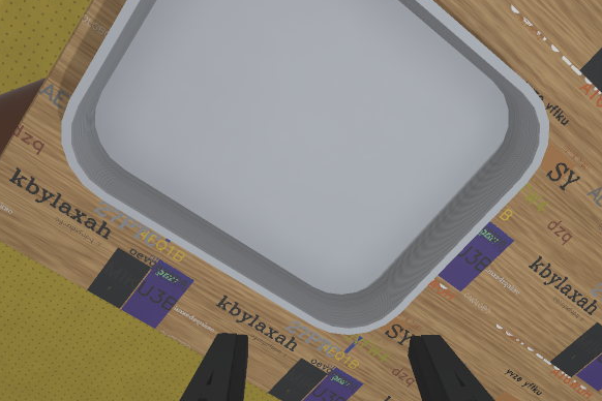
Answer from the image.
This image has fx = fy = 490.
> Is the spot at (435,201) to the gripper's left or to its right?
right
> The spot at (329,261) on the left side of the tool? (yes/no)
no
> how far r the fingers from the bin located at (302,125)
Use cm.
32.2 cm
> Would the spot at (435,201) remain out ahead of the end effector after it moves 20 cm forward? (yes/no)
yes
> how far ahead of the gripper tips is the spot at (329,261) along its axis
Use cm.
31.7 cm
